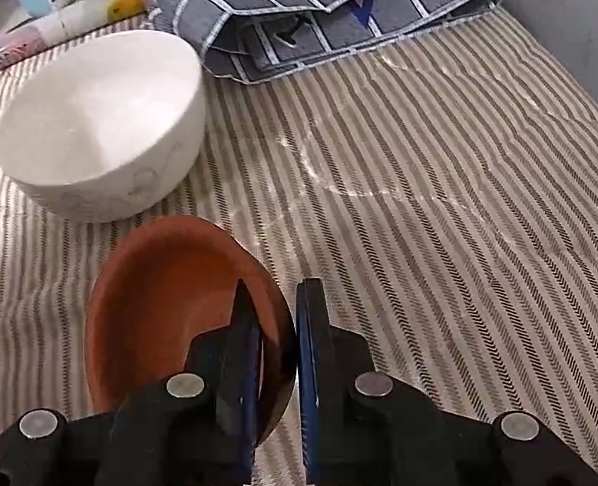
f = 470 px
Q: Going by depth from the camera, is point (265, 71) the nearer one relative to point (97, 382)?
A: no
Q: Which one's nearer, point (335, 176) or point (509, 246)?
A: point (509, 246)
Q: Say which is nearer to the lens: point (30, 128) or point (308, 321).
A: point (308, 321)
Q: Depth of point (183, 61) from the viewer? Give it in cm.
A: about 23.6 cm
